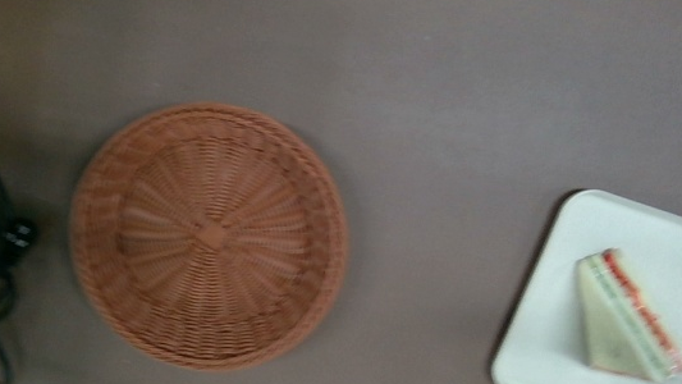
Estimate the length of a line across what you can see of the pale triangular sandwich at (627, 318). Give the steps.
True size ≈ 8.9 cm
Edges: (586, 343), (650, 304)
Size in the image = √((650 − 586)² + (343 − 304)²) = 75 px
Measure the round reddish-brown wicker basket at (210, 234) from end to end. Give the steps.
True size ≈ 29.2 cm
Edges: (71, 236), (346, 236)
Size in the image = 346 − 71 = 275 px
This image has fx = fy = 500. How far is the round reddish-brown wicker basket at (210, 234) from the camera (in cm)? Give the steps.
Depth = focal length × true size ÷ size in the image = 500 × 29.2 ÷ 275 = 53.1 cm
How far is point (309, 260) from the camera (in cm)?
55.7
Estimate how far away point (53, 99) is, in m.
0.552
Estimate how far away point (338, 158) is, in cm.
56.1
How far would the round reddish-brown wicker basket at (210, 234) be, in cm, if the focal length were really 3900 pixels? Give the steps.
Depth = focal length × true size ÷ size in the image = 3900 × 29.2 ÷ 275 = 414.1 cm
